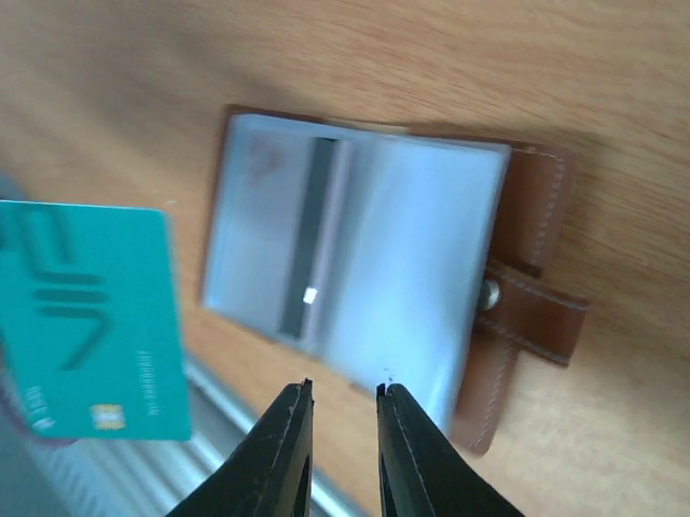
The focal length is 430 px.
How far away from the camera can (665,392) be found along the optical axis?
0.411ft

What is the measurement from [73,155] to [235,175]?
0.16m

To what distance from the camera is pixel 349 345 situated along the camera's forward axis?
16.5cm

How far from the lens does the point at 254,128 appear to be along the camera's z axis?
0.620 ft

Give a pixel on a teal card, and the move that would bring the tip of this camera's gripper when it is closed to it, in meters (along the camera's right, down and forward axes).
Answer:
(92,324), offset (-0.074, -0.013, 0.029)

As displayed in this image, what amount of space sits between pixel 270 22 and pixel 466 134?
0.11m

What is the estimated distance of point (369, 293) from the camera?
0.16m

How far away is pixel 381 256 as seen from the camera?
0.504ft

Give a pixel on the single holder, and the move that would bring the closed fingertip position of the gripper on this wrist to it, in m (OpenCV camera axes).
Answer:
(530,206), offset (0.060, -0.050, 0.040)

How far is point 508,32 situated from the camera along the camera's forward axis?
0.471 feet

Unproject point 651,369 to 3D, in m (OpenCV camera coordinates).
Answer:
(0.094, 0.035, 0.127)

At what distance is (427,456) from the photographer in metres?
0.06

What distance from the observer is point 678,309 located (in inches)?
4.84

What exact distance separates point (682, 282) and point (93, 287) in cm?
17.0

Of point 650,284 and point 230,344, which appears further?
point 230,344

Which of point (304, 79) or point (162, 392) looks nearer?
point (162, 392)

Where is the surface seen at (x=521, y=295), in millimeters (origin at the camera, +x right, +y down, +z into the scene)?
(54, 12, 128)

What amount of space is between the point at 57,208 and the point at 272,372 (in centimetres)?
12.3
